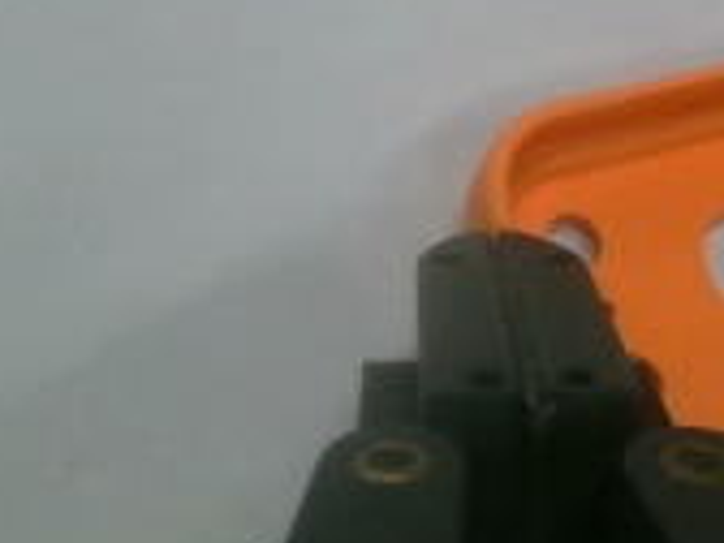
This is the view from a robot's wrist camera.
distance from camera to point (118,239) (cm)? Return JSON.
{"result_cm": 11.8}

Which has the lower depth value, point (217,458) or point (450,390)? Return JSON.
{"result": "point (450,390)"}

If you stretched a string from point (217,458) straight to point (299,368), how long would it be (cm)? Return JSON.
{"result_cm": 1.5}

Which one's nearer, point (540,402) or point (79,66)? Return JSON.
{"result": "point (540,402)"}

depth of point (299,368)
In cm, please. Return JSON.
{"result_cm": 11.6}

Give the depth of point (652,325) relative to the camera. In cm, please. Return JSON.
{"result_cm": 11.2}

